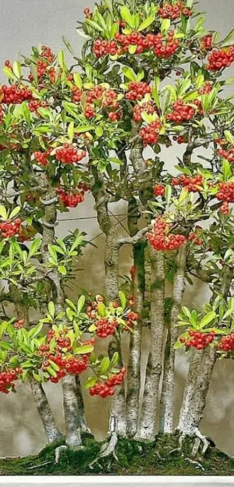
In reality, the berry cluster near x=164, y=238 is 3.0 centimetres wide.
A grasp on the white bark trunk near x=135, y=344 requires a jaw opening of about 1.1 centimetres.
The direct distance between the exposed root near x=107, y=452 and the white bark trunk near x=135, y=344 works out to 12.7 centimetres.
